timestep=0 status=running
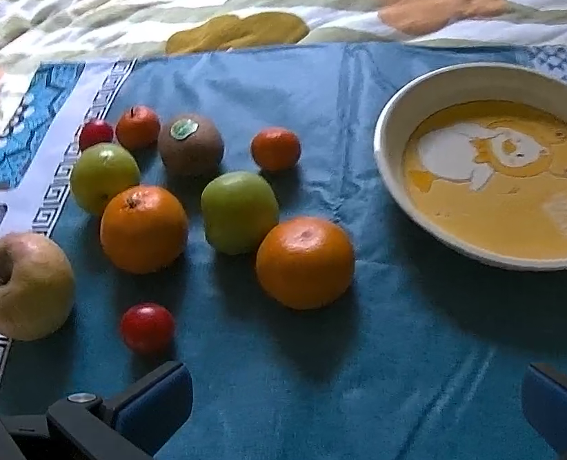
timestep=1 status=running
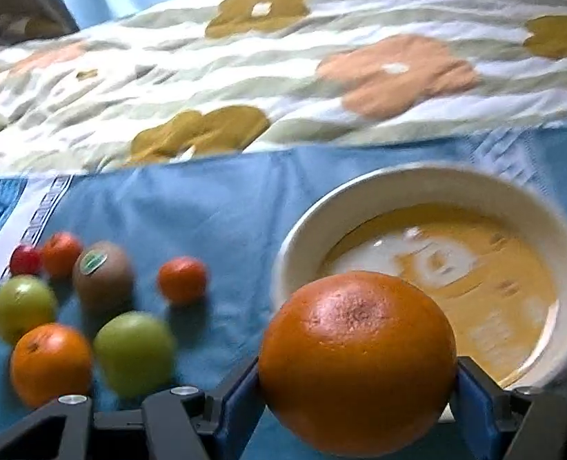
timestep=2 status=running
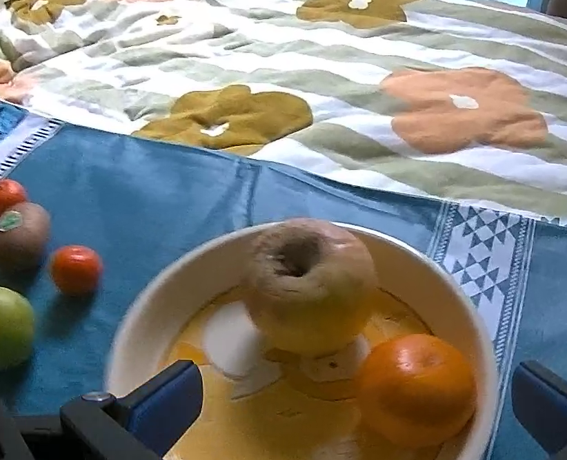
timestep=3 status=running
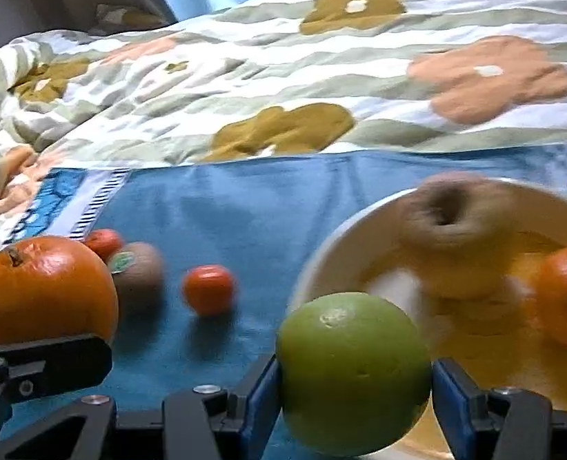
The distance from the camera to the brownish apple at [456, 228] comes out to 26 centimeters.
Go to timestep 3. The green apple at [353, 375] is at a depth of 12 centimeters.
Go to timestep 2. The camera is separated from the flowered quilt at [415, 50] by 96 centimeters.
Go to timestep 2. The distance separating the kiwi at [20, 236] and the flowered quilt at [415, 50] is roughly 84 centimeters.
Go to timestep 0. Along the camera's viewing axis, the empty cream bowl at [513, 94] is 40 centimeters out.
